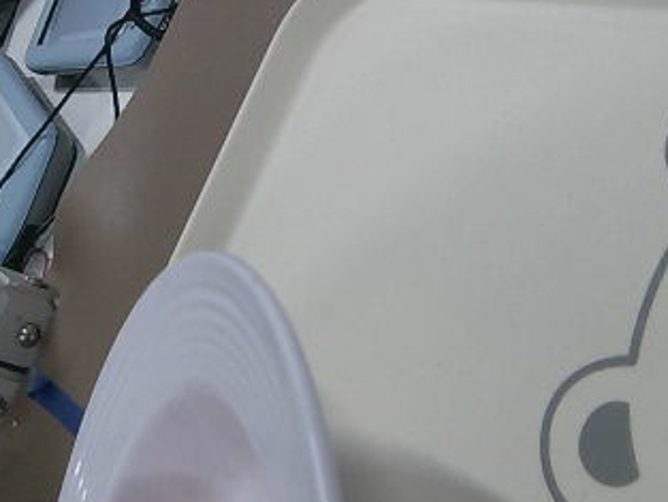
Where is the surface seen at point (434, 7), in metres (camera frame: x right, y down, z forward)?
(0.030, -0.074, 0.298)

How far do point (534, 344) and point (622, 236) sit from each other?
0.031 metres

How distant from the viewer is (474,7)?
28.5cm

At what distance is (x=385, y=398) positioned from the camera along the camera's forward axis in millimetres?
258

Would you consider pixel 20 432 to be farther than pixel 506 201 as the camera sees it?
Yes

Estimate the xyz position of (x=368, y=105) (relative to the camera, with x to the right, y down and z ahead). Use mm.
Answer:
(10, -45, 304)

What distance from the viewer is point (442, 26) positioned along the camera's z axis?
29.2 centimetres

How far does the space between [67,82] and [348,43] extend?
515mm

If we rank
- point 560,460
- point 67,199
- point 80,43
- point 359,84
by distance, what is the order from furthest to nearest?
point 80,43
point 67,199
point 359,84
point 560,460

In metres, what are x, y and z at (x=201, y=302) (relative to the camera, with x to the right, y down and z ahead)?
(-0.030, 0.012, 0.223)

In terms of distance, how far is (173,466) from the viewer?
0.802 ft

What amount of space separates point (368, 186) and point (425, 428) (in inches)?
3.04

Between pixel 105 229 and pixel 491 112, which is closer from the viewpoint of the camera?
pixel 491 112

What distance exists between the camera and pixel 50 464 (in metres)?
0.371

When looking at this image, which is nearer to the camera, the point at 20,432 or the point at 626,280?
the point at 626,280

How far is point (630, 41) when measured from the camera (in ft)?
0.786

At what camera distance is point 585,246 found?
23.0 centimetres

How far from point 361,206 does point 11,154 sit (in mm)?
522

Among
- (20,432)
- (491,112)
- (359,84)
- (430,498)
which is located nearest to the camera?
(430,498)

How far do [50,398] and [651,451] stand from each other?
9.98 inches

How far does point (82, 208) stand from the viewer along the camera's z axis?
425mm

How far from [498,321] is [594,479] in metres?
0.045

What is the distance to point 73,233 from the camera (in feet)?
1.380
